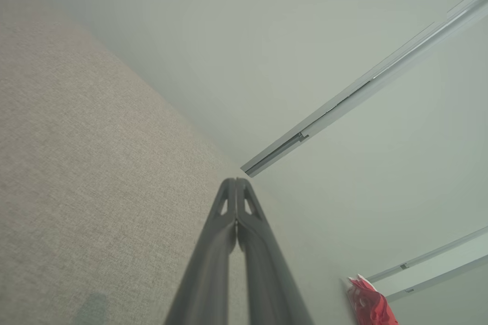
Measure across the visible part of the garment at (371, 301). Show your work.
Physical size ~ 7.4 cm
Edges: (353, 308), (385, 296)
Size in the image = sqrt((385 - 353)**2 + (308 - 296)**2) = 34 px
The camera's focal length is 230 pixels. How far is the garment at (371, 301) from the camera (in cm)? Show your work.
Depth = focal length * physical size / size in the image = 230 * 7.4 / 34 = 50.1 cm
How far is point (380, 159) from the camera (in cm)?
80.5
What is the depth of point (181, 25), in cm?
54.6
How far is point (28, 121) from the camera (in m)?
0.18
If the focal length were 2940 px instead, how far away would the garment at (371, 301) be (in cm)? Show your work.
Depth = focal length * physical size / size in the image = 2940 * 7.4 / 34 = 639.9 cm
